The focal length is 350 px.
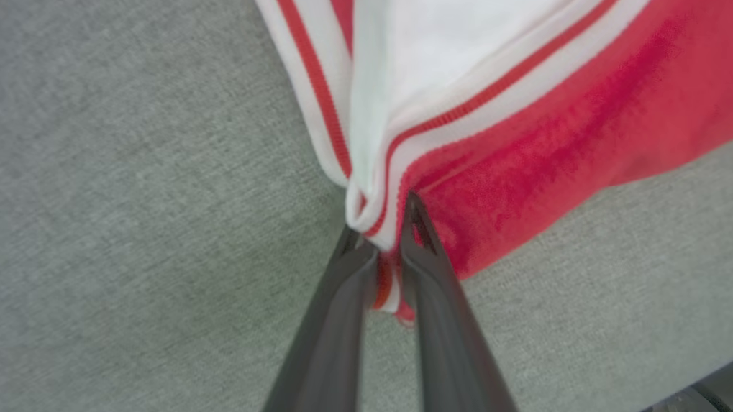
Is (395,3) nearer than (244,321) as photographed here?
Yes

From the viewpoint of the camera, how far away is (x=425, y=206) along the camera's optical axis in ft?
0.326

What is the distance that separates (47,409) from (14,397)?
1.2 cm

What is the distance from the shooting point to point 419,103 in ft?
0.281

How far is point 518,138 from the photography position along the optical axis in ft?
0.307

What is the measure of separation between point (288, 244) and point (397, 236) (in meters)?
0.033

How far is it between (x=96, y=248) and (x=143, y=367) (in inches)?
1.74

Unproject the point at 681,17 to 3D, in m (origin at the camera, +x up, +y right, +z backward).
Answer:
(0.050, 0.084, -0.084)

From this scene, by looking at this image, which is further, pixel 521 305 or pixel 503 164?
pixel 521 305

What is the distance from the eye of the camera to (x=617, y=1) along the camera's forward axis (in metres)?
0.080

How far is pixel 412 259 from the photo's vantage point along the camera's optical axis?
0.264ft

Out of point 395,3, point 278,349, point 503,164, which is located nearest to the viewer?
point 395,3

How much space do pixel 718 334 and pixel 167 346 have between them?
0.208 metres

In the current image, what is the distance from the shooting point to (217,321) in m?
0.113

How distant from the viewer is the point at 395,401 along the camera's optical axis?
5.23 inches

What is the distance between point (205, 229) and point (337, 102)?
0.052 meters

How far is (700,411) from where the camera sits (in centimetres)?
32.1

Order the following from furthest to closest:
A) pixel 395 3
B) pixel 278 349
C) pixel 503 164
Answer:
pixel 278 349 > pixel 503 164 > pixel 395 3

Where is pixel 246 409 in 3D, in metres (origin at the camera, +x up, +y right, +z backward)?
(-0.071, -0.042, -0.129)

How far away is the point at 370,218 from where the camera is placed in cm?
9.0

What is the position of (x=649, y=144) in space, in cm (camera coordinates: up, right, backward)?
(1.7, 8.0, -9.4)

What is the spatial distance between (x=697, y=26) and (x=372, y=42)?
0.088 metres

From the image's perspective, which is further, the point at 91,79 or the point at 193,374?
the point at 193,374
